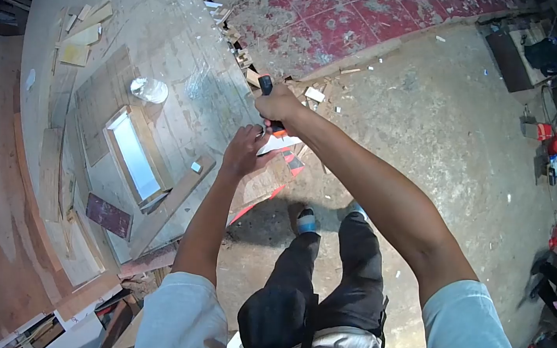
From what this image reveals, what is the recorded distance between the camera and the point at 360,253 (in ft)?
2.579

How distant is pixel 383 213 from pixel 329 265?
120.1cm

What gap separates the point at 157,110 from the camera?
24.27 inches

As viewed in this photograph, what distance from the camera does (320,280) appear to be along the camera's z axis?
1359 mm

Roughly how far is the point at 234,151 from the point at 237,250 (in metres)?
0.995

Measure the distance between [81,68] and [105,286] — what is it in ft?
4.712

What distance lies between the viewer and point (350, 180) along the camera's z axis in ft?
0.968

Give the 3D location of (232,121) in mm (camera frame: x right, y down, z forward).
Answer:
(-117, -135, 596)

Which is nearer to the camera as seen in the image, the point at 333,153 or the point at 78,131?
the point at 333,153

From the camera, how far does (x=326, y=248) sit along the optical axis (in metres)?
1.348

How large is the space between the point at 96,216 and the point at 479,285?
3.086 ft

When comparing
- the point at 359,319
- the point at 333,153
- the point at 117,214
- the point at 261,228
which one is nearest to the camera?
the point at 333,153

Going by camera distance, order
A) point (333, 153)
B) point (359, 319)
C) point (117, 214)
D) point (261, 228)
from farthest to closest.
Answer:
point (261, 228) > point (117, 214) > point (359, 319) > point (333, 153)

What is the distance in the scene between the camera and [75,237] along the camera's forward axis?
657 millimetres

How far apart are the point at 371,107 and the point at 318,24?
0.538 metres

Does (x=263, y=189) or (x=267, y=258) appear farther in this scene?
(x=267, y=258)

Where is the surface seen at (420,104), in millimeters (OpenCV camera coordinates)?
(818, -414, 1177)

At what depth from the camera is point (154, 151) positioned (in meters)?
0.580

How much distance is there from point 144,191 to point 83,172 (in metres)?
0.295

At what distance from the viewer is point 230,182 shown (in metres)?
0.518

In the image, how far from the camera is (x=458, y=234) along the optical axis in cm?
124.5

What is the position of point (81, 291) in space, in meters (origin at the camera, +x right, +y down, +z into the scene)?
(-1.309, 0.748, 1.036)
